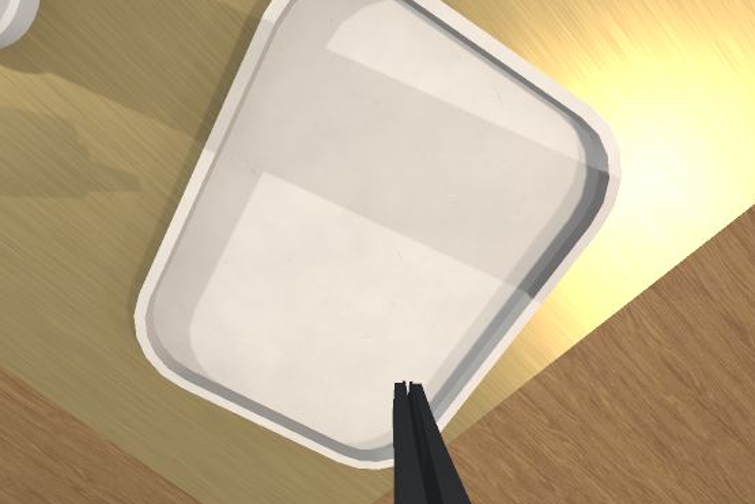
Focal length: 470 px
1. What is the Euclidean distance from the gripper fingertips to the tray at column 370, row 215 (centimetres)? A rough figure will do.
That's about 22 centimetres.
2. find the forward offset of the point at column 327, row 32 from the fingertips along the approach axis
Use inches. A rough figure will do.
9 inches or so.
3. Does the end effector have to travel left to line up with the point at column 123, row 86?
Yes.
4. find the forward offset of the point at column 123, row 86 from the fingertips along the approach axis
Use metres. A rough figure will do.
0.22 metres along the approach axis.
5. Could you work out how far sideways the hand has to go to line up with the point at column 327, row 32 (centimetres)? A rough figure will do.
Should be 3 centimetres to the left.
